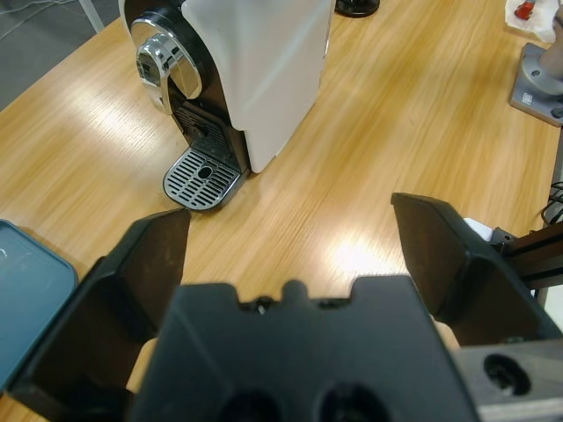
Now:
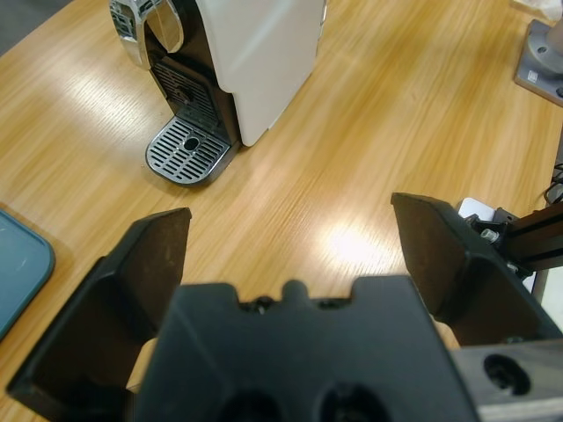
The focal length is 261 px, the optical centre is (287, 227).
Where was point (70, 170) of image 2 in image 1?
[93, 197]
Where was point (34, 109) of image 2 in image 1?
[58, 140]
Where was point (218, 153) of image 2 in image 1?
[229, 180]
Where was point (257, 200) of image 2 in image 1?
[265, 222]
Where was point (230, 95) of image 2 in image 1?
[242, 132]
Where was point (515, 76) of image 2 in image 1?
[510, 99]
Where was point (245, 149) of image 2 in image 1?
[254, 176]
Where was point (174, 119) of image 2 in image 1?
[189, 149]
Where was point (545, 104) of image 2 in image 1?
[541, 124]
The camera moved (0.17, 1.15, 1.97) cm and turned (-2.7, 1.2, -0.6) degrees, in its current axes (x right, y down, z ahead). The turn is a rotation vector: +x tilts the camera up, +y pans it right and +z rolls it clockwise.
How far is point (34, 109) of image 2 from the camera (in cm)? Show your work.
Match in image 1: (58, 140)
Lens distortion: too large to triangulate
Estimated depth ≈ 34.5 cm
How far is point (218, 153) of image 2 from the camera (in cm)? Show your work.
Match in image 1: (229, 180)
Lens distortion: small
With the camera's turn undone = (229, 180) rotated by (2.7, -1.2, 0.6) degrees = (223, 166)
Disparity in y = 166 − 153 = 13 px
Pixels from centre = 166 − 227 = -61 px
Depth = (focal length × move down − pixels from centre × move ahead) / disparity = (261 × 1.15 − (-61) × 1.97) / 13 = (300.15 − (-120.17)) / 13 = 420.32 / 13 = 32.3 cm
